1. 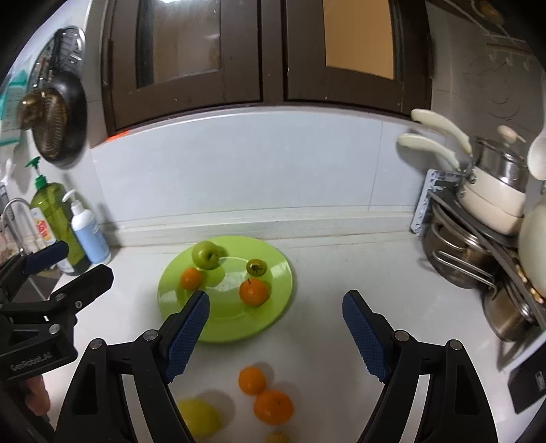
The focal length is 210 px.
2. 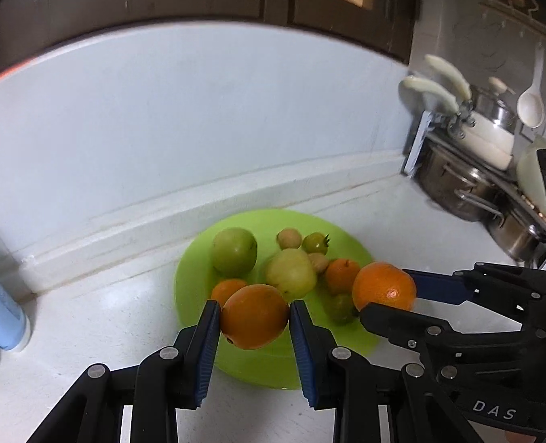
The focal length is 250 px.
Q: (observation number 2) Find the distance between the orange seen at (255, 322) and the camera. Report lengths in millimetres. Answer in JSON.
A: {"answer_mm": 103}
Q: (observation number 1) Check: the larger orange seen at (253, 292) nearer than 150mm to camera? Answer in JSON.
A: {"answer": false}
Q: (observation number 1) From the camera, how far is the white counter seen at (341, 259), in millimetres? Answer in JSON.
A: {"answer_mm": 383}
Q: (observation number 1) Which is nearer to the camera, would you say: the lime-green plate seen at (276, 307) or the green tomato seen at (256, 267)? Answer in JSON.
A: {"answer": "lime-green plate"}
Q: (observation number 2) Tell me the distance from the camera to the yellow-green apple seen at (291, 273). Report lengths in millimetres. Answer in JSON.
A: {"answer_mm": 218}
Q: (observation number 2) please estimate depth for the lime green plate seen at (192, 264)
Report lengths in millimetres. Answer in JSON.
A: {"answer_mm": 247}
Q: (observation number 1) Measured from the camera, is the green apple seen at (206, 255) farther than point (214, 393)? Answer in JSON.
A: {"answer": true}
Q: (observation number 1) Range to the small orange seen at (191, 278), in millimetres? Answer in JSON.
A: {"answer_mm": 313}
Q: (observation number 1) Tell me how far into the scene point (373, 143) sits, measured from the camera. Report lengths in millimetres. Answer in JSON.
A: {"answer_mm": 341}
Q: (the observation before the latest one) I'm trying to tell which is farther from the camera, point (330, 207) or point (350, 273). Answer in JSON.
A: {"answer": "point (330, 207)"}
